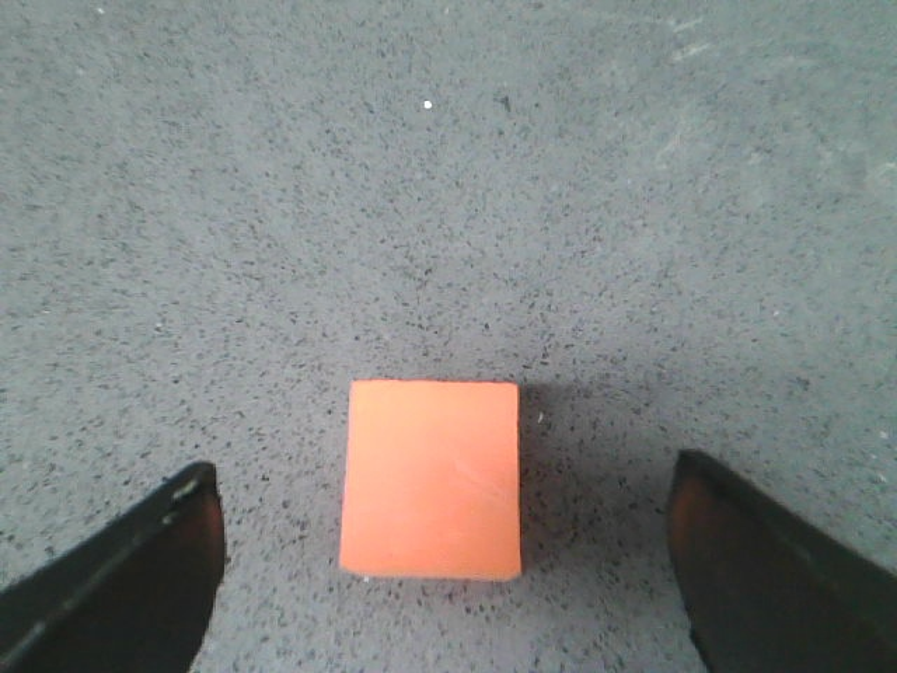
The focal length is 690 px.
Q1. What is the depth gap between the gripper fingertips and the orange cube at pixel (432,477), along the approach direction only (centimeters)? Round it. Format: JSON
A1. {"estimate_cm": 10}

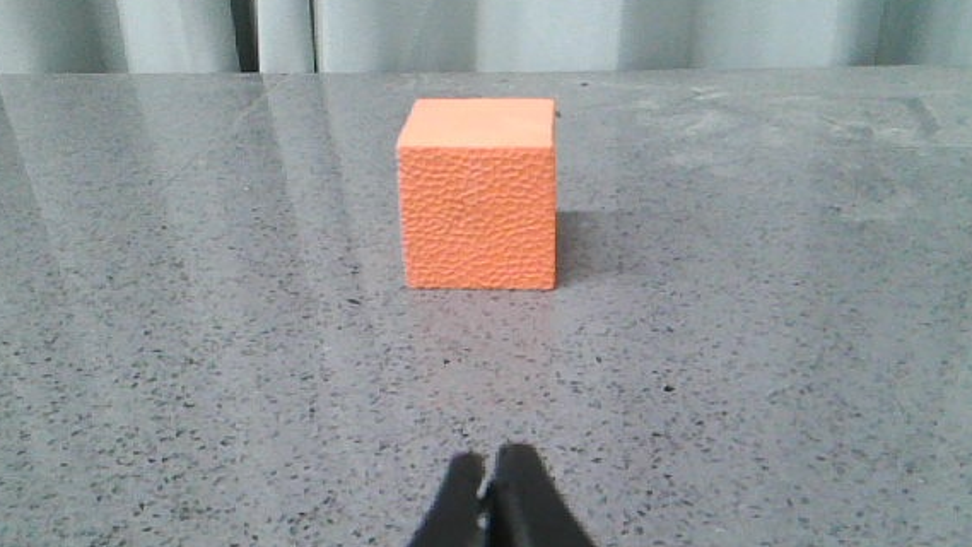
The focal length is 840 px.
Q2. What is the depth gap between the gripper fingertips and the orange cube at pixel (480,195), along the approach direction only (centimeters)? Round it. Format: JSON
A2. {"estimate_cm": 21}

